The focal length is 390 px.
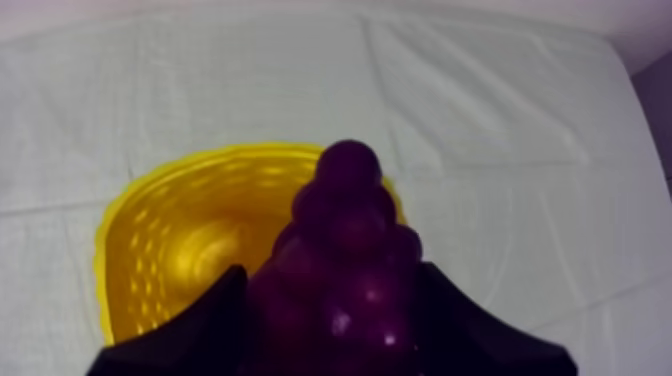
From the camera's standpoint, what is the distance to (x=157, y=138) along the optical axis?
302 mm

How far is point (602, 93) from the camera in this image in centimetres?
45.3

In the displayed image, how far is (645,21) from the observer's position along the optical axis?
0.50 meters

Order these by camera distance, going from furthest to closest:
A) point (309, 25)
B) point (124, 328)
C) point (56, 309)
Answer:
point (309, 25), point (56, 309), point (124, 328)

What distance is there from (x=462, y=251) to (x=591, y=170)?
220 millimetres

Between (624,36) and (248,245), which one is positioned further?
(624,36)

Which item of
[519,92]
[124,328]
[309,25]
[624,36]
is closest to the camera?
[124,328]

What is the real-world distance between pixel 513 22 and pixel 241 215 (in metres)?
0.41

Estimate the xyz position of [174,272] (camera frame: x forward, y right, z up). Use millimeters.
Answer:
(268, -130, -63)

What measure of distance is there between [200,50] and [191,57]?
11 mm

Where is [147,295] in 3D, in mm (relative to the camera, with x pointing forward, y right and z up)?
(225, -132, -70)

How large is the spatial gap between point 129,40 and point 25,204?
18.4cm

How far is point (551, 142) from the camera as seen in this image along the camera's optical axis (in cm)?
40.0

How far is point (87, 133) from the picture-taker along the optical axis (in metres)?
0.29

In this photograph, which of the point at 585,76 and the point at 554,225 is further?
the point at 585,76

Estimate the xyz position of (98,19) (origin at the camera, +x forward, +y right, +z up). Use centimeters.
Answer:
(31.4, -25.7, 17.6)

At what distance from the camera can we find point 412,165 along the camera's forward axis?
0.35m

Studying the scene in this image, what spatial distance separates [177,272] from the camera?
0.27 m

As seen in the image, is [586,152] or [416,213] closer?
[416,213]

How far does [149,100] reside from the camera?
30.8 centimetres

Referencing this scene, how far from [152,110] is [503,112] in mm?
351

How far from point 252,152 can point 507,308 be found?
10.78 inches

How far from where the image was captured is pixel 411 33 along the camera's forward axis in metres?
0.39
